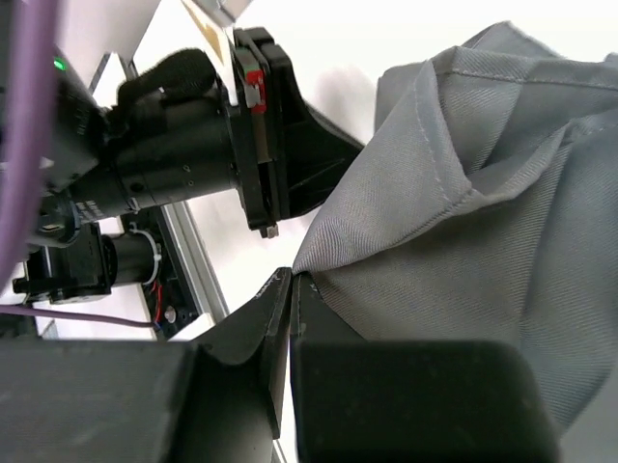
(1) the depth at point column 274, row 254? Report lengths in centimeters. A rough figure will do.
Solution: I'd estimate 35 centimeters.
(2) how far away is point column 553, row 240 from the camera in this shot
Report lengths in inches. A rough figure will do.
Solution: Approximately 7 inches.
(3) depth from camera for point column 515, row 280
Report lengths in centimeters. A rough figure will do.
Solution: Depth: 18 centimeters.
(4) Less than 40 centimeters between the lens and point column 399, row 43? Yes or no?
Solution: Yes
